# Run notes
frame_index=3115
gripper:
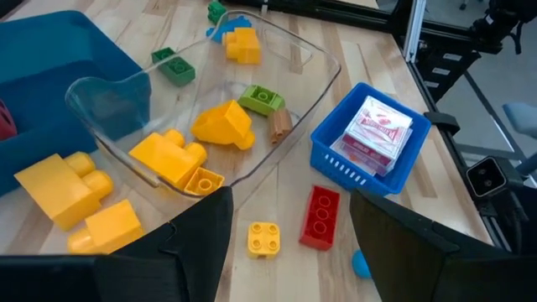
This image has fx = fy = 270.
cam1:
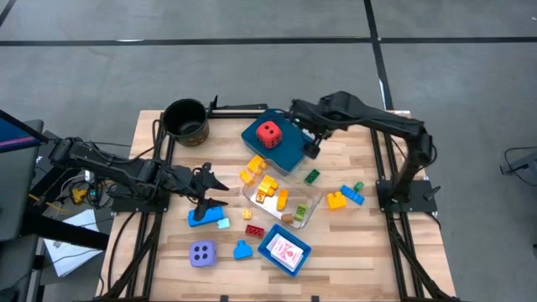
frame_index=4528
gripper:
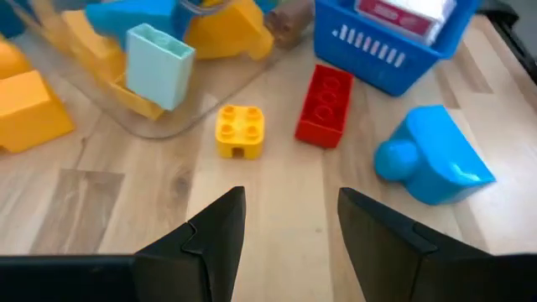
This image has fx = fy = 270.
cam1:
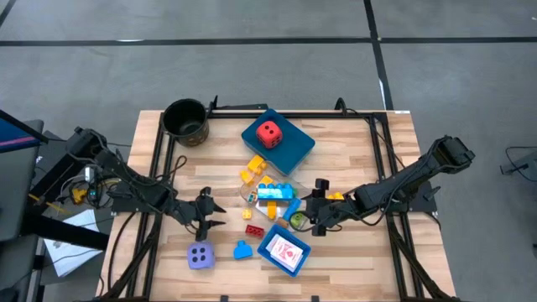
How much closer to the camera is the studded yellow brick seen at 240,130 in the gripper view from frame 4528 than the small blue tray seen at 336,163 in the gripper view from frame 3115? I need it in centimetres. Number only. 14.0
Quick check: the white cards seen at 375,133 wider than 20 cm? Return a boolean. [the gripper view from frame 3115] false
